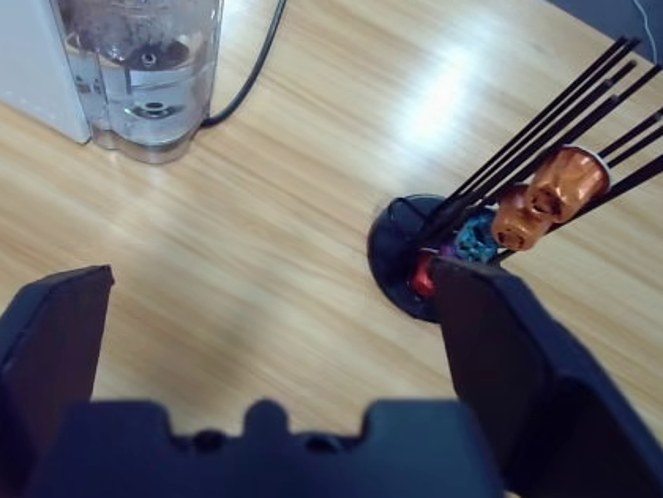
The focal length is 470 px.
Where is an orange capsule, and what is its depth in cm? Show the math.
Location: (572, 177)
Opposite edges: (548, 162), (584, 204)
Apparent size = √((584 - 548)² + (204 - 162)²) = 55 px
Physical size ≈ 2.6 cm
Distance from the camera = focal length · physical size / apparent size = 470 · 2.6 / 55 = 22.2 cm
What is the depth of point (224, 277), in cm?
35.2
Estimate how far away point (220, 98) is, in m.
0.40
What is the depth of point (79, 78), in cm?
29.6
